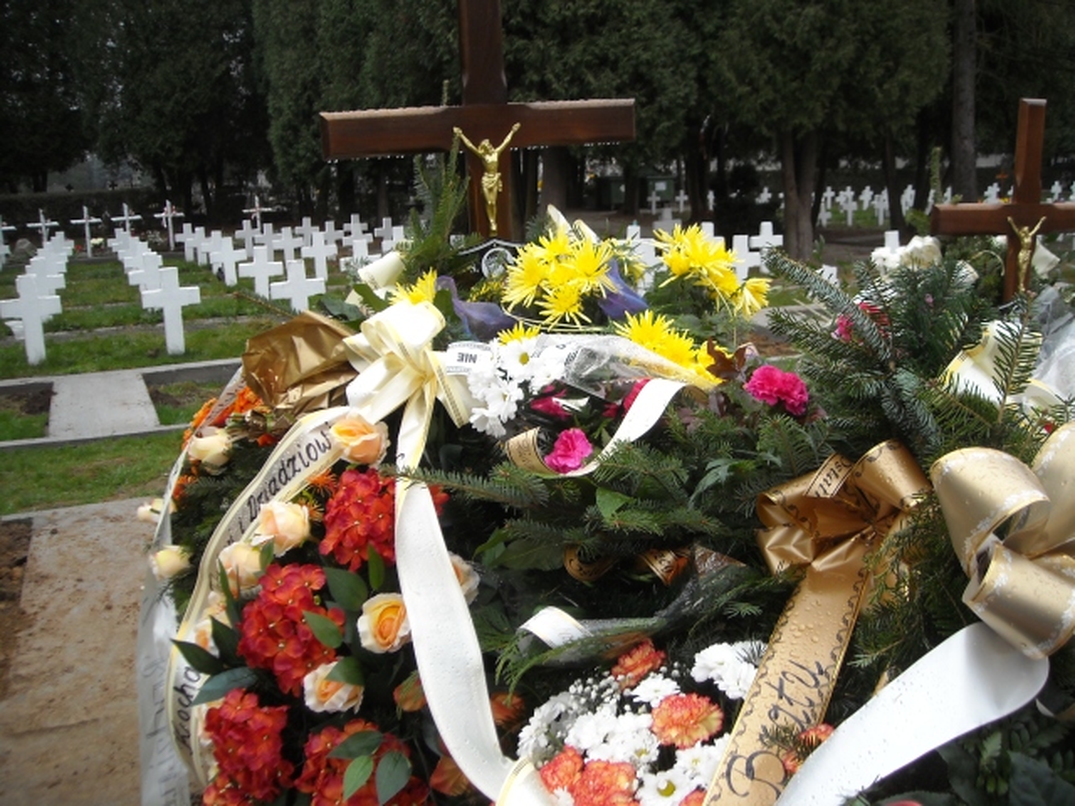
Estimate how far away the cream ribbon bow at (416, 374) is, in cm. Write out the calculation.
Endpoints: (369, 317), (459, 426)
Real size ≈ 18.9 cm
Size in the image = √((459 - 369)² + (426 - 317)²) = 141 px
Focal length ≈ 1090 px
Depth = focal length · real size / size in the image = 1090 · 18.9 / 141 = 146.1 cm
